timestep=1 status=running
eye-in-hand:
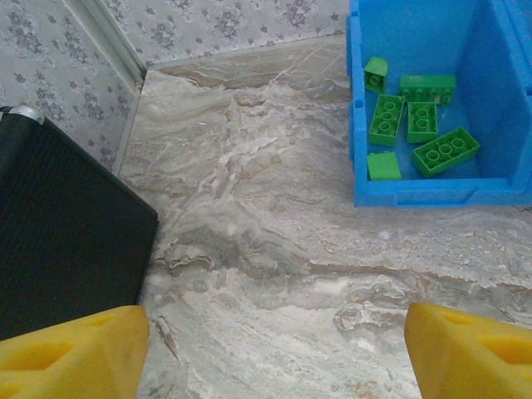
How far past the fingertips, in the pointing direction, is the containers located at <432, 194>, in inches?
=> 8.7 inches.
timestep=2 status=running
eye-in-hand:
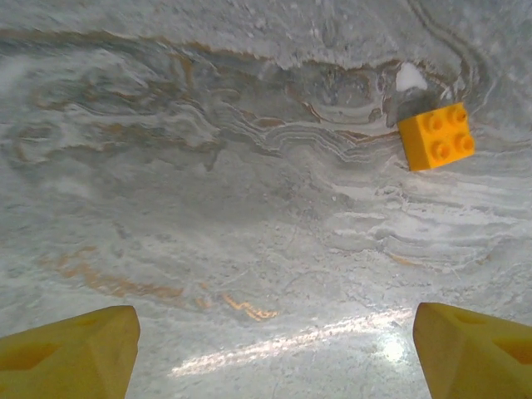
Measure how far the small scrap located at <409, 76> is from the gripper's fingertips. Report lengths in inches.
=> 6.9 inches.
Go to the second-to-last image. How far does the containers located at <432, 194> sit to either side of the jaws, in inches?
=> Right 6.1 inches.
